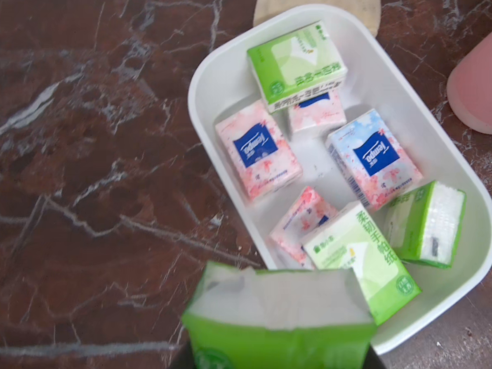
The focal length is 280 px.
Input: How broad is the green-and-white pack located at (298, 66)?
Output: My estimate is 7.2 cm.
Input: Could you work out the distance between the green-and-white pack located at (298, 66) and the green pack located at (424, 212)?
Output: Roughly 14.4 cm in a straight line.
